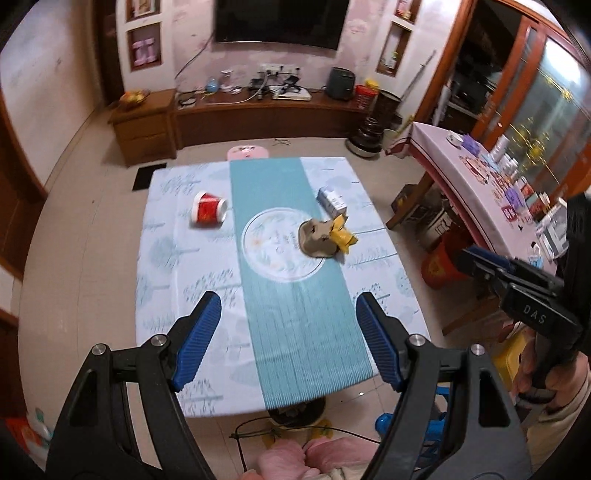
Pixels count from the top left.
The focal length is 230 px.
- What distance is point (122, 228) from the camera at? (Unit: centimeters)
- 116.5 cm
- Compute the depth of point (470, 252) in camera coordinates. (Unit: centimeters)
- 14.4 cm
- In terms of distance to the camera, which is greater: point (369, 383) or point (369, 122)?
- Point (369, 122)
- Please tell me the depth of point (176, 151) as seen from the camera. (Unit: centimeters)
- 160.3 cm
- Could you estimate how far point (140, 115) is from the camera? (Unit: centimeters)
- 116.4 cm
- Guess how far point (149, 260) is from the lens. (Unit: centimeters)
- 45.2 cm
